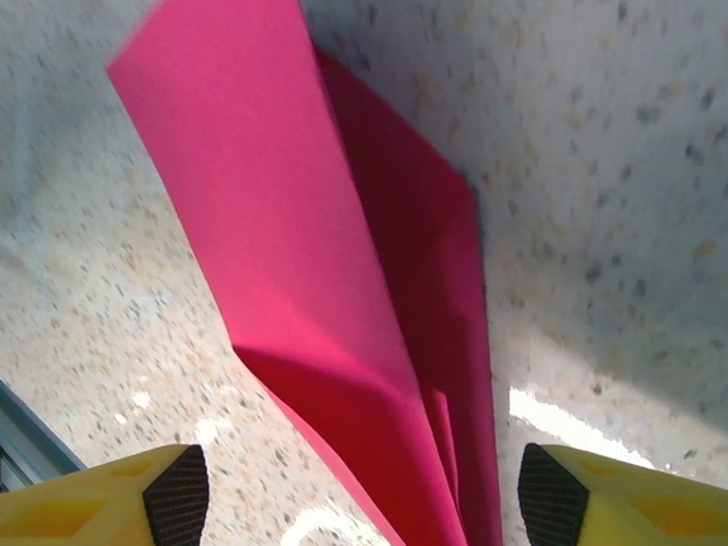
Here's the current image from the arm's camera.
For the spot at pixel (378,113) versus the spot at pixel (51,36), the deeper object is the spot at pixel (51,36).
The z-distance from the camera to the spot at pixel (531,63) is 112 millimeters.
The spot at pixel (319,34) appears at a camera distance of 140 millimeters.
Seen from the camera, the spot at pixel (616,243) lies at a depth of 109 millimeters.
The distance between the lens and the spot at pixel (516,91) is 115 millimeters.
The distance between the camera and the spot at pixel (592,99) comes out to 107 millimeters.
